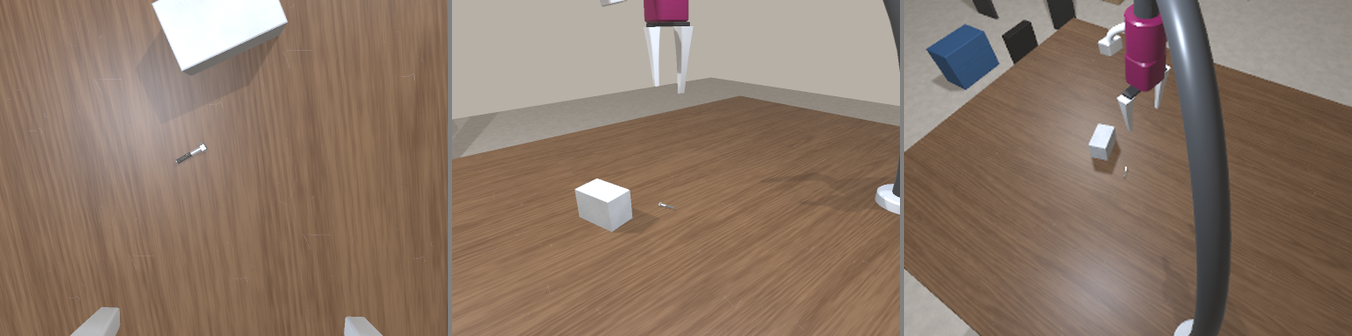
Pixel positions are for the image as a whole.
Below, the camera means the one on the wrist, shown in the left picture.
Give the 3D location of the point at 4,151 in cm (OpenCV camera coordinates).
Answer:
(-20.2, -1.5, 35.2)

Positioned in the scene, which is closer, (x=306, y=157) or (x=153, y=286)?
(x=306, y=157)

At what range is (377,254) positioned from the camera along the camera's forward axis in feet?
1.162

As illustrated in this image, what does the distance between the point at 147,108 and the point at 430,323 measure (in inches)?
13.16

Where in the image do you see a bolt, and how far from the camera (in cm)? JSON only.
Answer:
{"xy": [192, 152], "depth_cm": 33.8}

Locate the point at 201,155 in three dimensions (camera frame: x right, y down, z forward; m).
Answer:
(-0.020, -0.011, 0.344)

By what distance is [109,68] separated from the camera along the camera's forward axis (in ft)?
1.096

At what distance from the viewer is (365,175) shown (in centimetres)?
34.1

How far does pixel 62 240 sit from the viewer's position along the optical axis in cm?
36.5

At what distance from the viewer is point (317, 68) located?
32.7 cm

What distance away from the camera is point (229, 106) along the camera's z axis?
1.101ft

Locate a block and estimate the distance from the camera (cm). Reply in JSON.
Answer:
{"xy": [217, 29], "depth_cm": 26.9}

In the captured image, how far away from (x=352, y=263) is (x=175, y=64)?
0.797 feet

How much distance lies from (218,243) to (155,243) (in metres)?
0.060

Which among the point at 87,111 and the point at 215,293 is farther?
the point at 215,293

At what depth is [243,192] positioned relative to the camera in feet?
1.145

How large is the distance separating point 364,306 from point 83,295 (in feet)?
0.891

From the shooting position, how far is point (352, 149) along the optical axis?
33.8 cm

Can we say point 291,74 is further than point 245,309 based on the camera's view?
No
